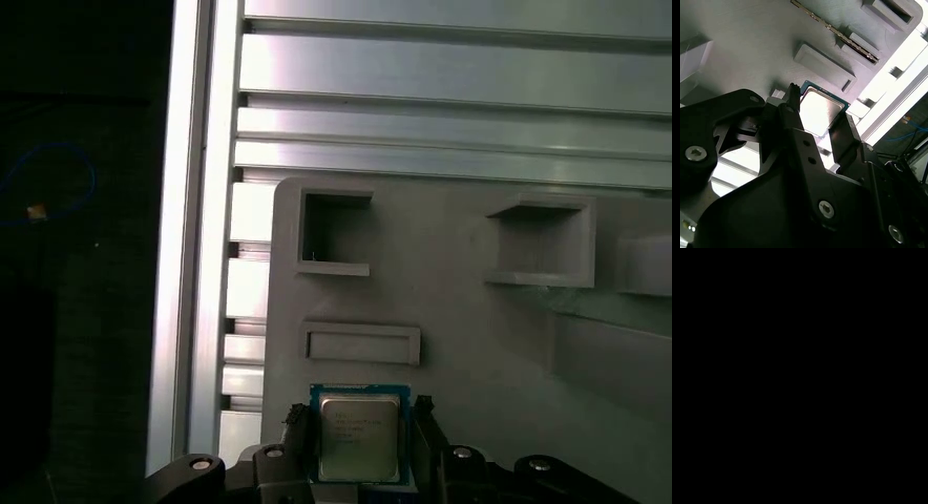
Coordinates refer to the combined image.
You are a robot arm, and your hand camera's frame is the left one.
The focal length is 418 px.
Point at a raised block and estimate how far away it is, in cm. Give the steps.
Location: (362, 343)
Edge pixels: (302, 339), (420, 346)
Span in pixels = sqrt((420 - 302)^2 + (346 - 339)^2) = 118 px
True span ≈ 5.7 cm
Distance from the camera = focal length * true span / span in pixels = 418 * 5.7 / 118 = 20.2 cm
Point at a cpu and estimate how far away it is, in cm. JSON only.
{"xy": [358, 438], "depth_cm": 14.0}
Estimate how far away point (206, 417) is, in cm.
21.9
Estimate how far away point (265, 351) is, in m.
0.212
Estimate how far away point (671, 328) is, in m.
0.211
